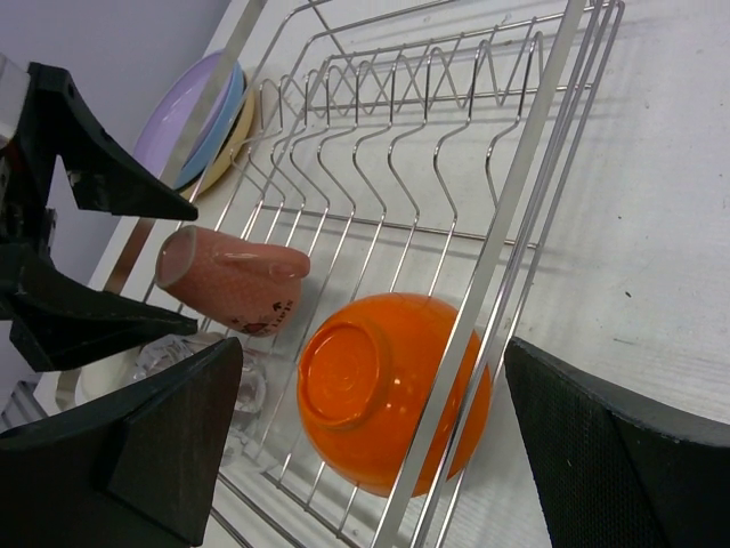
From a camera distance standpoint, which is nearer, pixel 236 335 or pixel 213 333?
pixel 213 333

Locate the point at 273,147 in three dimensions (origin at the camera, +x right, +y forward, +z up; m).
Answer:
(-0.109, 0.484, 0.144)

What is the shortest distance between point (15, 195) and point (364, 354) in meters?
0.195

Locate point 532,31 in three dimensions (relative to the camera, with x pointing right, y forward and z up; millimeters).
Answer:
(121, 339, 190)

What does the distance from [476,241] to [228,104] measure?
1.179 feet

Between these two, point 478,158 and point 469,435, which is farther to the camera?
point 478,158

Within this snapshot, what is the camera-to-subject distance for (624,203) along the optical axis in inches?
10.02

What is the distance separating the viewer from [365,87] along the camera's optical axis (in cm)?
43.6

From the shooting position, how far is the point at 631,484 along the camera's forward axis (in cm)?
7.5

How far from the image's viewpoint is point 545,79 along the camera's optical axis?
0.598 ft

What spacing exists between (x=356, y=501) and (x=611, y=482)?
0.232m

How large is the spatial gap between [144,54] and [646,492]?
83.7 cm

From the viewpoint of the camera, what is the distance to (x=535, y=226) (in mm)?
280

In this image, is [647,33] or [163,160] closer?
[647,33]

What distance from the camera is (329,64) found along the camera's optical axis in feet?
1.603

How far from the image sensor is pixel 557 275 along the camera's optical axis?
0.262 meters

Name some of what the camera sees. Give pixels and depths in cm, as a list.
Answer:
- orange bowl (388,400): 20.8 cm

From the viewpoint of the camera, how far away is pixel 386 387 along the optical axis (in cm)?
20.9
